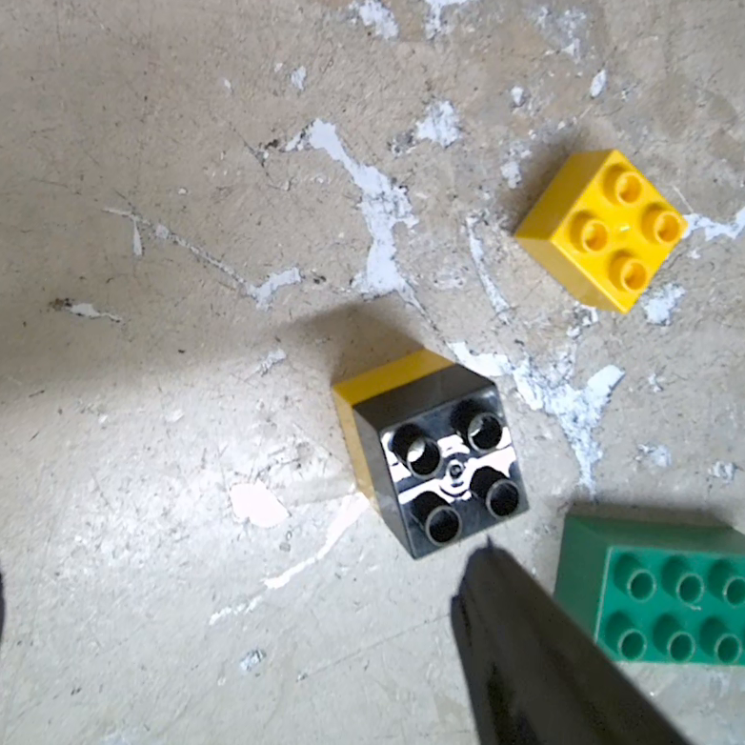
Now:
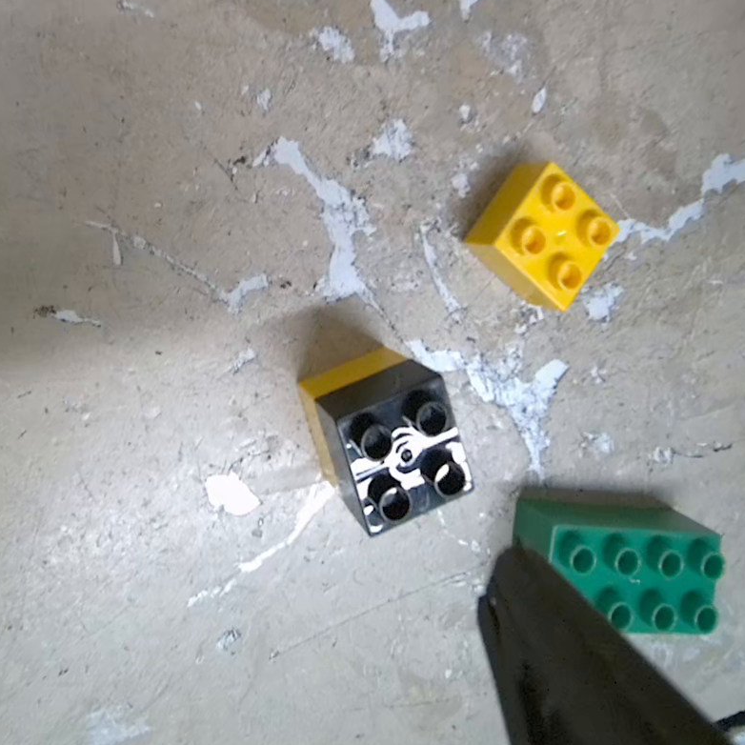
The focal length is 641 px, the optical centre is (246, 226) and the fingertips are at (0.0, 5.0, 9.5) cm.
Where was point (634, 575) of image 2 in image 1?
[695, 602]
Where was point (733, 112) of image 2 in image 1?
out of view
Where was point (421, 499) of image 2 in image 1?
[470, 519]
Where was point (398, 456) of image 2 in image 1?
[446, 472]
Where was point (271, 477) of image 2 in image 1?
[300, 487]
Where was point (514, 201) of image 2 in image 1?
[573, 193]
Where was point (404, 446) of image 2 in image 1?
[453, 461]
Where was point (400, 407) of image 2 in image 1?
[449, 418]
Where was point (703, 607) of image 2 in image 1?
out of view
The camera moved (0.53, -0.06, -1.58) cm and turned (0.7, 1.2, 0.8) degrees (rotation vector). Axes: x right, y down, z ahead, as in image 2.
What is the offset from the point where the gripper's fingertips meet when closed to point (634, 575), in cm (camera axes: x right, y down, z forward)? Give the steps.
Same point in image 1: (695, 602)
Lens distortion: small
Corrected for the turn = (695, 602) rotated by (-0.7, -1.2, -0.8) degrees = (684, 601)
Disparity in x = 684 − 634 = 50 px
Pixels from centre = 684 − 246 = 438 px
Depth = (focal length × move right − pixels from centre × move ahead) / disparity = (641 × 0.53 − 438 × (-1.58)) / 50 = (339.73 − (-692.04)) / 50 = 1031.77 / 50 = 20.6 cm
Right of the camera ≈ 12.5 cm
Down from the camera ≈ 10.5 cm
From the fingertips = (right, down, depth) − fingertips = (12.5, 10.5, 20.6) − (0.0, 5.0, 9.5) = (12.5, 5.5, 11.1) cm
Is that point where the fingertips would close? no
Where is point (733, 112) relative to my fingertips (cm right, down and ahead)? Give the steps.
Same point in image 1: out of view, so can't triangulate
Depth by eye ≈ 23.4 cm
Right of the camera ≈ 17.8 cm
Down from the camera ≈ -3.9 cm
From the fingertips = (right, down, depth) − fingertips = (17.8, -3.9, 23.4) − (0.0, 5.0, 9.5) = (17.8, -8.9, 13.9) cm
Is that point where the fingertips would close? no
